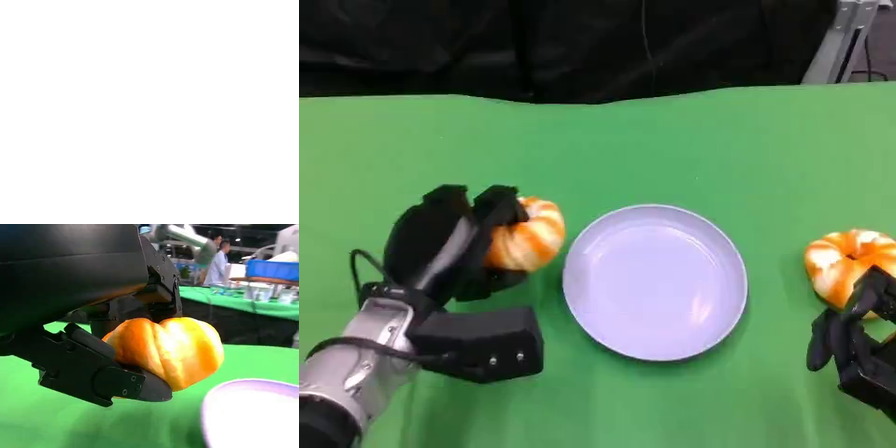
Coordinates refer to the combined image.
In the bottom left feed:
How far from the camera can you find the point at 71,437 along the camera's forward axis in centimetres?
16.8

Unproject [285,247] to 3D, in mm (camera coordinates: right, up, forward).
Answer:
(915, 613, 1250)

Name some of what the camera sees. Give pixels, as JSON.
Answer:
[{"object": "bread", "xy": [168, 350]}]

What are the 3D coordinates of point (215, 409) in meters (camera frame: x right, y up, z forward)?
(0.068, -0.078, 0.197)

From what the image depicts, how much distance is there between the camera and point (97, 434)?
175mm

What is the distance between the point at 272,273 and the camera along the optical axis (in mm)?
826

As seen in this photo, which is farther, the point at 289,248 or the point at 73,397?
the point at 289,248

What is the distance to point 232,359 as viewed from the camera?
0.380 meters

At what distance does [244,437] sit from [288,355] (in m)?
0.338

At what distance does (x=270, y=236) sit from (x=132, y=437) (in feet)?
13.988

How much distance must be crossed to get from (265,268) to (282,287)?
11.7cm

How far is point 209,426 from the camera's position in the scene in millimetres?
172

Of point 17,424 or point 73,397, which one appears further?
point 73,397

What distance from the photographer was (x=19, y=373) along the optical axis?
0.266m

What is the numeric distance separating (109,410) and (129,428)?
0.034 metres

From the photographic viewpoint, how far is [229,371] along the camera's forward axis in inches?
12.94

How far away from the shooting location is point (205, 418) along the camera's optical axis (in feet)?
0.556

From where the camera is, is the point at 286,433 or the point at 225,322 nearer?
the point at 286,433
